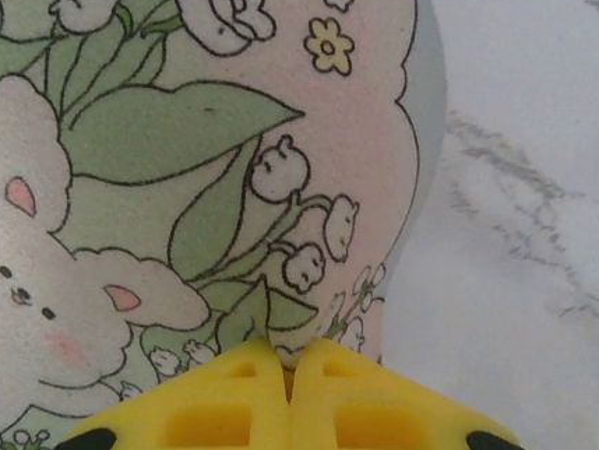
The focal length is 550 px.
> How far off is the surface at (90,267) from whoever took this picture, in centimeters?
9.8 centimeters
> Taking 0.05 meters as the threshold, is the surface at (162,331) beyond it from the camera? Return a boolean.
true
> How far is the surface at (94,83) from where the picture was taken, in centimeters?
8.8 centimeters
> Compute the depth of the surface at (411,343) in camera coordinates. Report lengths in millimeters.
150 millimeters
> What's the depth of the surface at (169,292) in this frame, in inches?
4.0 inches
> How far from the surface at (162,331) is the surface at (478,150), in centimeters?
9.3 centimeters
